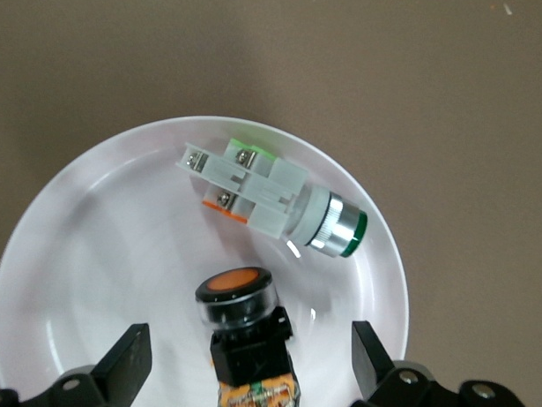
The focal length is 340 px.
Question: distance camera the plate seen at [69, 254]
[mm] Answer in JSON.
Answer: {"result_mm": 160}

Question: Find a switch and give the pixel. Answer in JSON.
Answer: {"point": [240, 300]}

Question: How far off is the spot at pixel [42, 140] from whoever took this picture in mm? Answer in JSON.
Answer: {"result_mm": 161}

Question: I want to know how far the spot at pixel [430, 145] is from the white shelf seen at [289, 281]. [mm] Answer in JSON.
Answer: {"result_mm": null}

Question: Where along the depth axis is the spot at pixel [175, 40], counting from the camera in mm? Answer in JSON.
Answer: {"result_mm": 164}

